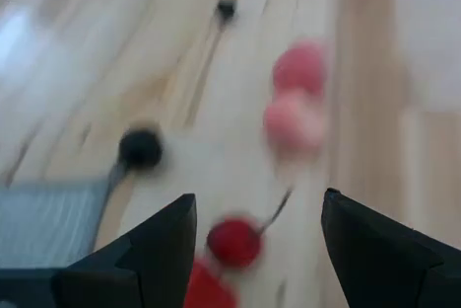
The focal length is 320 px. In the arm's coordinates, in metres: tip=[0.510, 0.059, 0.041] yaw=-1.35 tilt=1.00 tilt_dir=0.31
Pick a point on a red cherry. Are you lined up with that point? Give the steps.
Red cherry: at (232, 242)
Going straight down, the gripper lands at: (262, 239)
Error right in the picture ≈ -0.012 m
Error up in the picture ≈ -0.002 m
Picture right, in the arm's axes = (cos(yaw), sin(yaw)) = (cos(-1.35), sin(-1.35)) = (0.219, -0.976)
Picture up, in the arm's axes = (-sin(yaw), cos(yaw)) = (0.976, 0.219)
Move = error right × picture right + error up × picture up = -0.012 × (0.219, -0.976) + (-0.002) × (0.976, 0.219) = (-0.005, 0.011) m
New position = tip + move = (0.510, 0.059) + (-0.005, 0.011) = (0.505, 0.070) m
Distance to move = √((-0.005)² + 0.011²) = 0.012 m
Lined up (within 0.02 m)? 0.012 < 0.02, so yes
